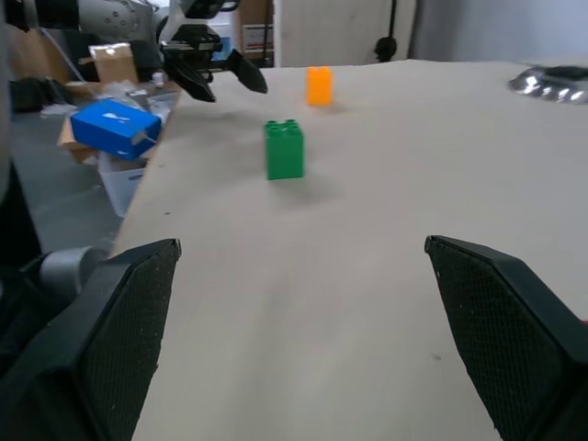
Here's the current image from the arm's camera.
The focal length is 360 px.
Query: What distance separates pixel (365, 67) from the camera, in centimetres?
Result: 68.9
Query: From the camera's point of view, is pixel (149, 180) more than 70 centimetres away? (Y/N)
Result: N
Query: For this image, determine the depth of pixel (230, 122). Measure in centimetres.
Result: 45.6
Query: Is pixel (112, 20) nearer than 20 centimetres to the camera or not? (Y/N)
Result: N
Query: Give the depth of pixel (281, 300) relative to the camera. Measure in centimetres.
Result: 20.5
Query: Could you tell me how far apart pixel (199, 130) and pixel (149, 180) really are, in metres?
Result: 0.126
